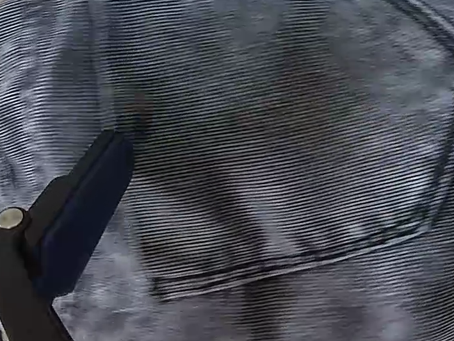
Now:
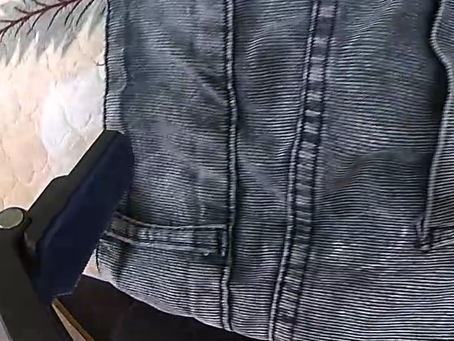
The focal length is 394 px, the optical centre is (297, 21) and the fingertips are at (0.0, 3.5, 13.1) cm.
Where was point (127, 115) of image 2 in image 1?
out of view
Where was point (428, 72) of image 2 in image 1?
[101, 109]
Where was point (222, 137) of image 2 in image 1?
[3, 190]
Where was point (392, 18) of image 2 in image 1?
[62, 58]
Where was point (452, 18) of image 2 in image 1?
[128, 37]
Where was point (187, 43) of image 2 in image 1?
out of view
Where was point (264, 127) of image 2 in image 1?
[20, 179]
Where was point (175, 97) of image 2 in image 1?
out of view
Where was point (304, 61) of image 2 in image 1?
[22, 116]
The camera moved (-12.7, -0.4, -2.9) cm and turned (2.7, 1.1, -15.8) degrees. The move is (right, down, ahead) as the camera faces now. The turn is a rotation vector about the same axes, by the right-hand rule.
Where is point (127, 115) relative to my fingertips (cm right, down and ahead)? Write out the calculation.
Same point in image 1: out of view, so can't triangulate
Estimated depth ≈ 16.6 cm
Right of the camera ≈ -7.8 cm
Down from the camera ≈ 4.4 cm
From the fingertips = (right, down, depth) − fingertips = (-7.8, 4.4, 16.6) − (0.0, 3.5, 13.1) = (-7.8, 0.9, 3.5) cm
If I closed now, would that point be between the fingertips? no
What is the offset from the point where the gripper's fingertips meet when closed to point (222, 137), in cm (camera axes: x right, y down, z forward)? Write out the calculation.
Same point in image 1: (3, 190)
Lens distortion: too large to triangulate
Estimated depth ≈ 15.8 cm
Right of the camera ≈ -3.1 cm
Down from the camera ≈ 4.9 cm
From the fingertips = (right, down, depth) − fingertips = (-3.1, 4.9, 15.8) − (0.0, 3.5, 13.1) = (-3.1, 1.4, 2.7) cm
If I closed now, would that point be between the fingertips? no
